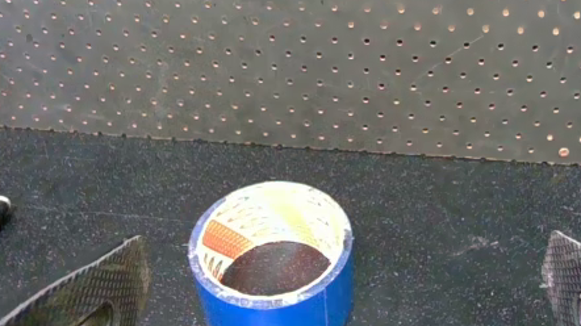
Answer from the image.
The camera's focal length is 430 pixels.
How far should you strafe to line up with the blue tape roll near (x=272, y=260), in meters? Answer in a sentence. Centering the tool tip on the blue tape roll near (x=272, y=260) calls for a sideways translation of 0.051m left.
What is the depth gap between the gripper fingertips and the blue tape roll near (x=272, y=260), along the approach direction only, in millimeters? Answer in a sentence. Along where the gripper points, the separation between its tips and the blue tape roll near (x=272, y=260) is 129mm.
